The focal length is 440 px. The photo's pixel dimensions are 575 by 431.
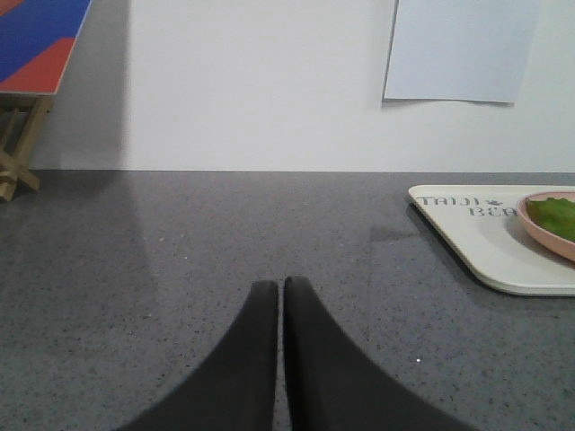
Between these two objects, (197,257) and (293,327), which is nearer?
(293,327)

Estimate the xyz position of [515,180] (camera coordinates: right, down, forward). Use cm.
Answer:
(37.1, -2.7, 70.6)

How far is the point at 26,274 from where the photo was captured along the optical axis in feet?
1.330

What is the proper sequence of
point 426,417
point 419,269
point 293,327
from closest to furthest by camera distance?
point 426,417 < point 293,327 < point 419,269

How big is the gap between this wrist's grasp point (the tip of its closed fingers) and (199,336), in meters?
0.220

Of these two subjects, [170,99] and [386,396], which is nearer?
[386,396]

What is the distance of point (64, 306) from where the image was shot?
0.358 m

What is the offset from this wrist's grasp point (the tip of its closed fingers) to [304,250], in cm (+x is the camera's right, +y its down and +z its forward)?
(2.5, 2.4, 33.0)

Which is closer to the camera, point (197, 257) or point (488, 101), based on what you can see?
point (197, 257)

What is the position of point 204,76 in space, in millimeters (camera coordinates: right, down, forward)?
(-116, -187, 691)

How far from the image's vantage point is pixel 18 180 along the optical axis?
2.054 feet

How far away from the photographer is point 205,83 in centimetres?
69.4

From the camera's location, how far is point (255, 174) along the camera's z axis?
70.4 centimetres

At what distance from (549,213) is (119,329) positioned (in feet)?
1.497

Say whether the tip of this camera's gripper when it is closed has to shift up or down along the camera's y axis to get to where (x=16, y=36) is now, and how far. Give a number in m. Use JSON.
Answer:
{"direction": "up", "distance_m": 0.207}

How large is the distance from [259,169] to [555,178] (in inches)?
18.75

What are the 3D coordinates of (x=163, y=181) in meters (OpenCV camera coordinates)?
(-0.171, -0.023, 0.663)

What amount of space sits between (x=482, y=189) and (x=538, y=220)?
0.128m

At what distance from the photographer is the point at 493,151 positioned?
2.393ft

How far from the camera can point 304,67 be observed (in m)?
0.689

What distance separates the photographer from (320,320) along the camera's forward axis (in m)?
0.093

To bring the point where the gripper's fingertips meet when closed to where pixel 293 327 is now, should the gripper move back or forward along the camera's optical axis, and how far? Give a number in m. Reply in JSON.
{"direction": "back", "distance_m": 0.027}

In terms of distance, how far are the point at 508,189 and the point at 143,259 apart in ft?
1.619

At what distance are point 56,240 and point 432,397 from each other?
0.396 metres

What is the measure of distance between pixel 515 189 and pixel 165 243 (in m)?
0.477

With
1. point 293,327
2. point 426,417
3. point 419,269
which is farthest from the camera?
point 419,269

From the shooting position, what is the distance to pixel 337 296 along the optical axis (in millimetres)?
370
